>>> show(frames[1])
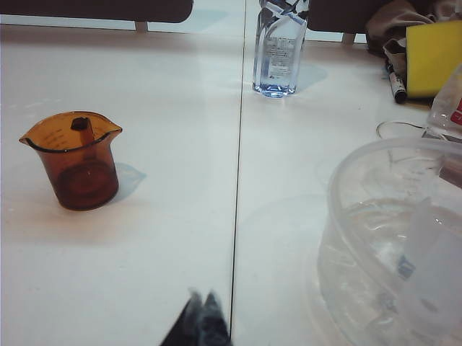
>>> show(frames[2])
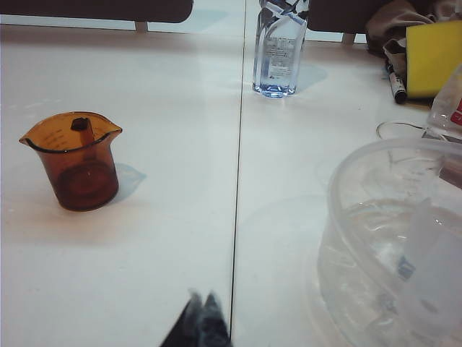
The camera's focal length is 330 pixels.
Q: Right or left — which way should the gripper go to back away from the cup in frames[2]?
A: right
